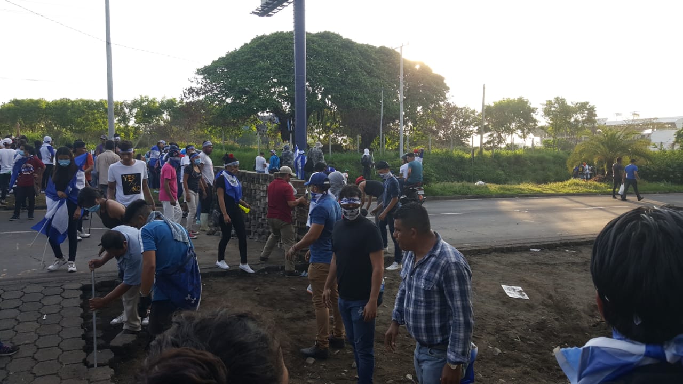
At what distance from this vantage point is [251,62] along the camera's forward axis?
3097 centimetres

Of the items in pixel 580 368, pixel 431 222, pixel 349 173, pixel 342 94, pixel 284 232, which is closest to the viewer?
pixel 580 368

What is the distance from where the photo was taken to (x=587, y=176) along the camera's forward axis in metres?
31.6

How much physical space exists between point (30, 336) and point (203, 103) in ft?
103

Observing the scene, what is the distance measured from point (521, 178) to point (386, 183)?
1156 inches

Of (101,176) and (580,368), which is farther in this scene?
(101,176)

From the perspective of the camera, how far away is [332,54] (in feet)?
105

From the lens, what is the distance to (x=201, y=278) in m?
7.02

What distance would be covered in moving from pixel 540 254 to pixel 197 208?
7.86m

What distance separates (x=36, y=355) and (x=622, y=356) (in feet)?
15.9

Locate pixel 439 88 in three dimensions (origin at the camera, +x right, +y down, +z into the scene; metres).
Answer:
(8.19, -8.64, 39.09)

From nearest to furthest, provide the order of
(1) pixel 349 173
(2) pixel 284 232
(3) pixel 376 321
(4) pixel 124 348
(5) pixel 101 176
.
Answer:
(4) pixel 124 348
(3) pixel 376 321
(2) pixel 284 232
(5) pixel 101 176
(1) pixel 349 173

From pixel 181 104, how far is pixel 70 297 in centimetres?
3513

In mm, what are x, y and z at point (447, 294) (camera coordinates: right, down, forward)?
(655, 632, 2887)

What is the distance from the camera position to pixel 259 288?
6750 mm

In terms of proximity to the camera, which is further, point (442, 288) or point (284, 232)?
point (284, 232)

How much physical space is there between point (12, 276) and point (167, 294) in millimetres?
4395

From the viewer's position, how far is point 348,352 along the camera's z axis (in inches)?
196

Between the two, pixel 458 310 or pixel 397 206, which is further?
pixel 397 206

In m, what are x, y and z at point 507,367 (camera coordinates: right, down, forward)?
(1.70, 1.80, 4.79)

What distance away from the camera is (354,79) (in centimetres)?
3222

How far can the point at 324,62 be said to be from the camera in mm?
31328

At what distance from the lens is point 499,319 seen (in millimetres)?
6086
